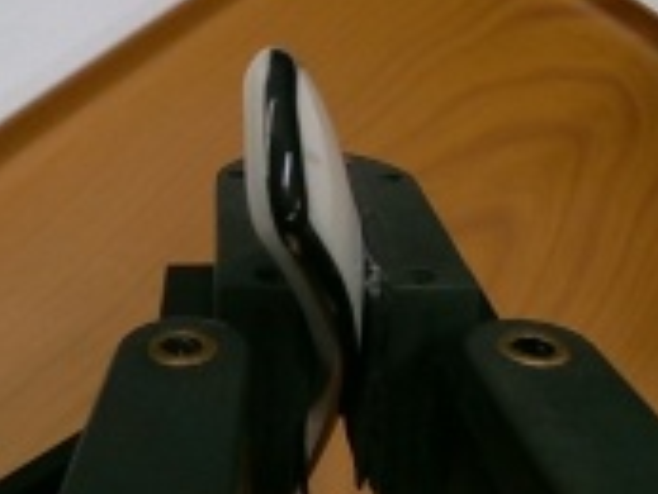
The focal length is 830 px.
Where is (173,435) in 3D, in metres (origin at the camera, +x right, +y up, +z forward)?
(-0.012, -0.015, 0.065)

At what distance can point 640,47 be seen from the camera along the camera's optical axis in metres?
0.364

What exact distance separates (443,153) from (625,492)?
253 millimetres

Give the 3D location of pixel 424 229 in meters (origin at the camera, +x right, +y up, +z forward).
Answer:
(0.011, 0.002, 0.098)

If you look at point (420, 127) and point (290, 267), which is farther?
point (420, 127)

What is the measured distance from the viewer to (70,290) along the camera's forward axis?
0.806ft

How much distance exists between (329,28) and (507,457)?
0.911 feet

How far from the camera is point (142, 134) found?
280 millimetres

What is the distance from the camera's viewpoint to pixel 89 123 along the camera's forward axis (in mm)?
276

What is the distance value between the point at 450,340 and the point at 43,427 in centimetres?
17.2

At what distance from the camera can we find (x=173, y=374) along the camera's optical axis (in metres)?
0.073

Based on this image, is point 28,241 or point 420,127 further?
point 420,127

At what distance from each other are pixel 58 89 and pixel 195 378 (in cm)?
22.2

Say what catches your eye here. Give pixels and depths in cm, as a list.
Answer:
- white ceramic spoon (298,199): 8.2 cm

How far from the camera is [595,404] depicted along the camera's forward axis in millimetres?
70

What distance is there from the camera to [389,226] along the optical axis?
9.8 centimetres

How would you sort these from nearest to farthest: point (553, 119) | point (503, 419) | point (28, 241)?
point (503, 419), point (28, 241), point (553, 119)

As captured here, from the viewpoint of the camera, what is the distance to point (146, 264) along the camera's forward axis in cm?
25.6
